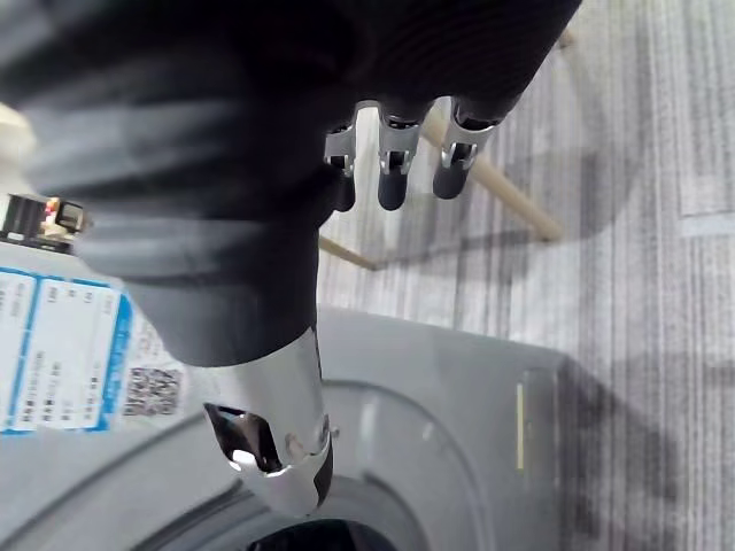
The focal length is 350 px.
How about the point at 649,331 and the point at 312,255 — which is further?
the point at 649,331

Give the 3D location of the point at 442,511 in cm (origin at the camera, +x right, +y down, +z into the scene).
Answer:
(7.8, 20.8, 32.2)

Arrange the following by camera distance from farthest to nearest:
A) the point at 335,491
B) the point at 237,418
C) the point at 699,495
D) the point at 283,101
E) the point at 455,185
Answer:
the point at 699,495 → the point at 335,491 → the point at 455,185 → the point at 237,418 → the point at 283,101

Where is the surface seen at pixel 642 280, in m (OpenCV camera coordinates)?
(0.363, -0.009, 0.442)

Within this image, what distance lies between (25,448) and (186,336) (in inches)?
5.66

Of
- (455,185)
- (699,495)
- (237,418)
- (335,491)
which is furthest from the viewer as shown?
(699,495)

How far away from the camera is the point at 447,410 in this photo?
0.337 m

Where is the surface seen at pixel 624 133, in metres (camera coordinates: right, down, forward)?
(0.371, -0.216, 0.483)

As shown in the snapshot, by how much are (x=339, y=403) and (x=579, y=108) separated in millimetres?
577

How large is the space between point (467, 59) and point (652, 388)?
1.700 feet

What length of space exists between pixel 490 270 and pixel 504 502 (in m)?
0.347

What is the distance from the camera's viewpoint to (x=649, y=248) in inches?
17.43

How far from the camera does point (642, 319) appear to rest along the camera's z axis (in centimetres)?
43.6

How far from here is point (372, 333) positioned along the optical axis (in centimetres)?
28.2

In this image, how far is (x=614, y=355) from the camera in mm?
450

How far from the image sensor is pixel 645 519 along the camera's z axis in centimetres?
40.1

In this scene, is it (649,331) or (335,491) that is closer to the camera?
(335,491)

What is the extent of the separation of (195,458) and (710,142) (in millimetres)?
624

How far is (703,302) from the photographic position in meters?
0.398

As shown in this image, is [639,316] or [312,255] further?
[639,316]

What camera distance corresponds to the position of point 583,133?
20.54 inches

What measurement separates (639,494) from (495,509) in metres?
0.187

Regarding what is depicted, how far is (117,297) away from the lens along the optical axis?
17.1cm
